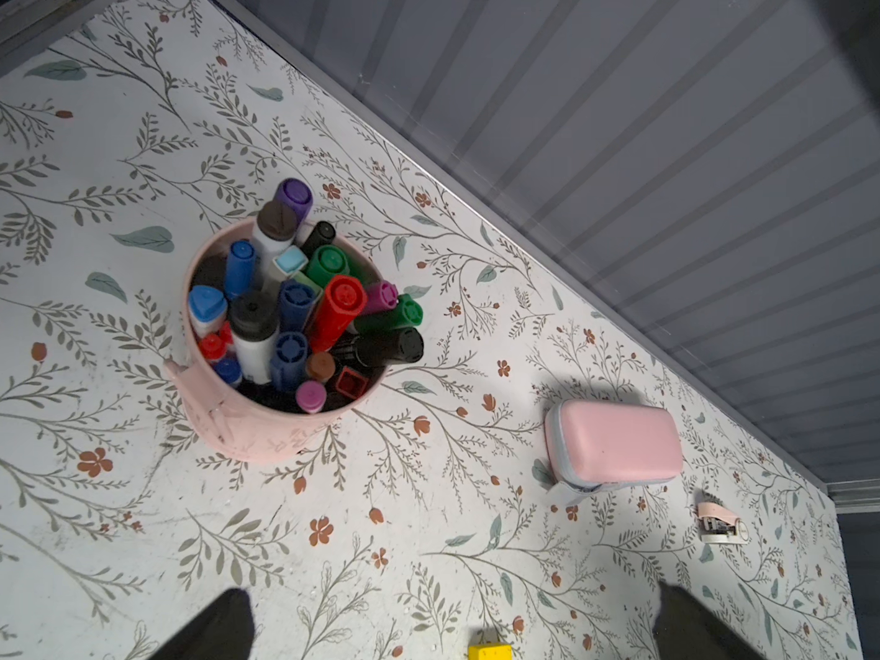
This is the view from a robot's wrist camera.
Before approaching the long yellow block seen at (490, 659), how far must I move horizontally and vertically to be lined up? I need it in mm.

Approximately 28 mm right and 208 mm down.

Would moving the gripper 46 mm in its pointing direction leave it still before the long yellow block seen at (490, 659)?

Yep

